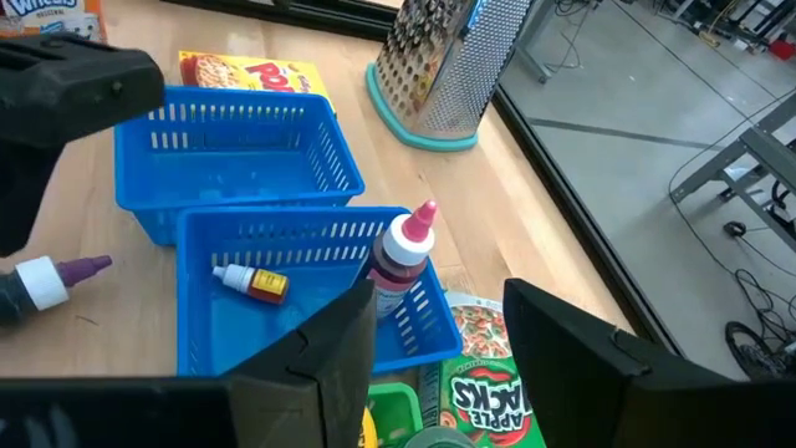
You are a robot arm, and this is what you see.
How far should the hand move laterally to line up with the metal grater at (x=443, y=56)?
Right by 1.2 inches.
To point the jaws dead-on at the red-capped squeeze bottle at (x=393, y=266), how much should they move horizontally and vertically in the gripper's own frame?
Left by 0.6 inches and down by 1.7 inches.
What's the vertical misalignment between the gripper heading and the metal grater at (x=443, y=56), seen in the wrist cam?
Up by 2.9 inches.
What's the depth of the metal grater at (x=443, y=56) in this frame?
15.1 inches.
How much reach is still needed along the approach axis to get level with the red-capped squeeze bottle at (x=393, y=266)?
4.2 inches.
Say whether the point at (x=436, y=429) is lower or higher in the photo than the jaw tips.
Lower.
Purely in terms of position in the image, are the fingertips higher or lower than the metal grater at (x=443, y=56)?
Lower.
